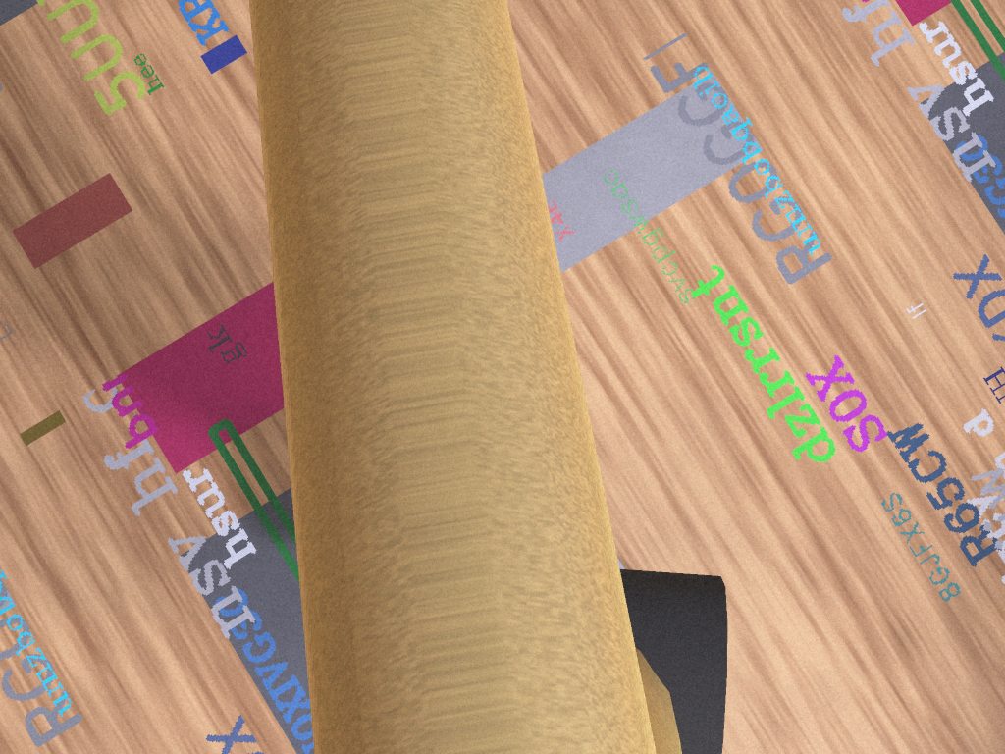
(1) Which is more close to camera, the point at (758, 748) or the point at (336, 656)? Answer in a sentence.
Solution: The point at (336, 656) is nearer the lens.
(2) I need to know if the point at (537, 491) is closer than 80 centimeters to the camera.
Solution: yes
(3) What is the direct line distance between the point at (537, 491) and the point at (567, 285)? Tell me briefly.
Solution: Just about 41.9 centimeters.
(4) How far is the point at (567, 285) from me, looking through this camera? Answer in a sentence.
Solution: It's roughly 77.1 centimeters from the lens.
